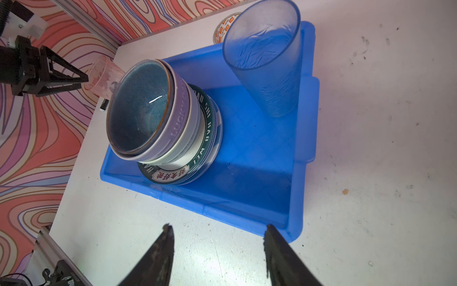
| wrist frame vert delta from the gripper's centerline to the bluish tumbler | up: 4 in |
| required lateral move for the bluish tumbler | right |
